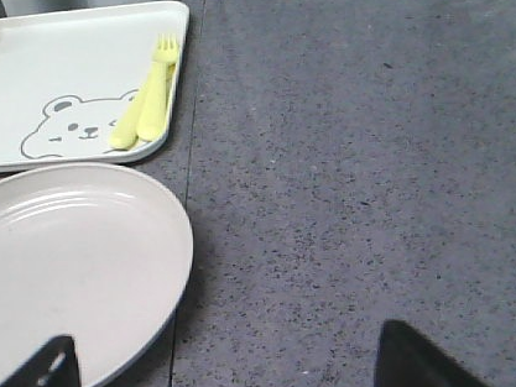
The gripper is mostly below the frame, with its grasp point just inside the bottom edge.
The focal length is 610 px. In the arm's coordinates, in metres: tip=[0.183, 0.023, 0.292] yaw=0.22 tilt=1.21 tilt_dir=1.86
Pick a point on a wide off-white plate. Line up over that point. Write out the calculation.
Wide off-white plate: at (66, 249)
Where the gripper would land: below the image
Gap right in the image ≈ -0.146 m
Gap up in the image ≈ 0.224 m
Image right, in the arm's axes = (cos(yaw), sin(yaw)) = (cos(0.22), sin(0.22)) = (0.976, 0.218)
Image up, in the arm's axes = (-sin(yaw), cos(yaw)) = (-0.218, 0.976)
Move = gap right × image right + gap up × image up = -0.146 × (0.976, 0.218) + 0.224 × (-0.218, 0.976) = (-0.191, 0.187) m
Target = tip + move = (0.183, 0.023) + (-0.191, 0.187) = (-0.008, 0.210) m
Distance to move = √((-0.191)² + 0.187²) = 0.267 m
Lined up already (within 0.02 m)? 0.267 ≥ 0.02, so no
